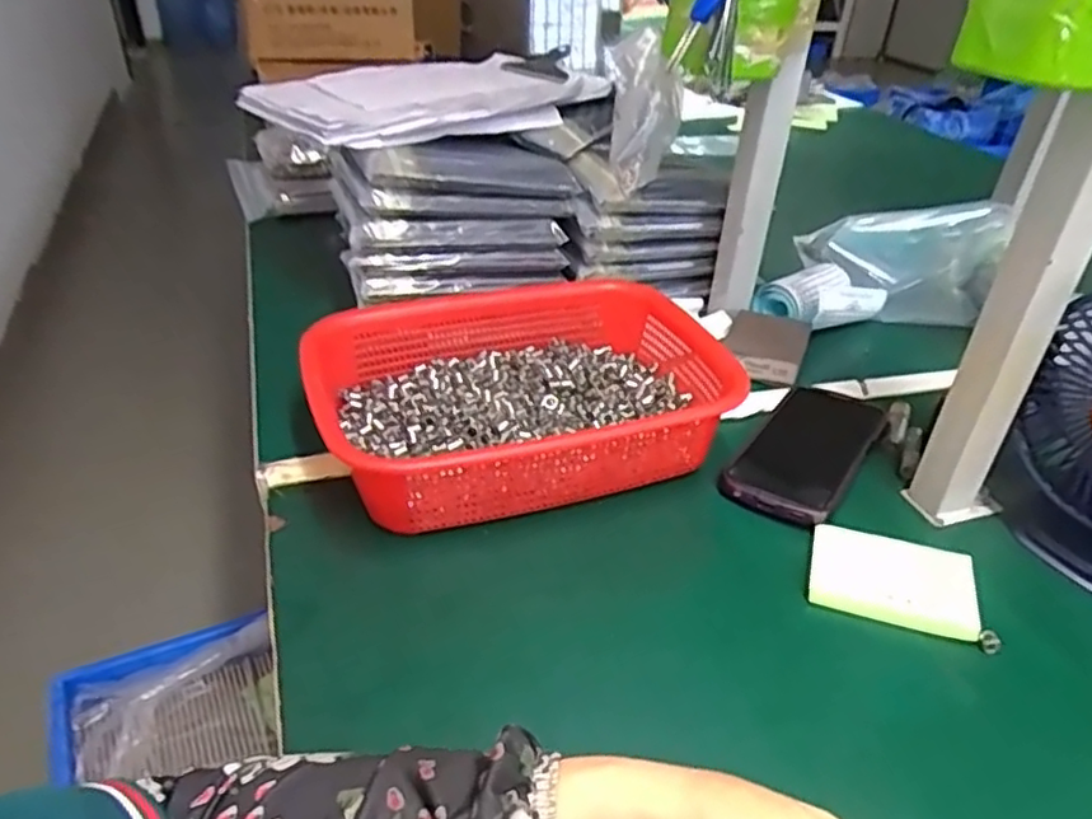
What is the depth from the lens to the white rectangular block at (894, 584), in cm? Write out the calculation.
Edges: (809, 564), (978, 601)
Physical span parallel to the image plane ≈ 10.6 cm
Span in the image = sqrt((978 - 809)^2 + (601 - 564)^2) = 173 px
Focal length ≈ 770 px
Depth = focal length * physical span / span in the image = 770 * 10.6 / 173 = 47.2 cm
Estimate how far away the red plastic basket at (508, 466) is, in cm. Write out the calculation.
Edges: (318, 433), (740, 363)
Physical span parallel to the image plane ≈ 31.2 cm
Span in the image = sqrt((740 - 318)^2 + (433 - 363)^2) = 428 px
Depth = focal length * physical span / span in the image = 770 * 31.2 / 428 = 56.1 cm
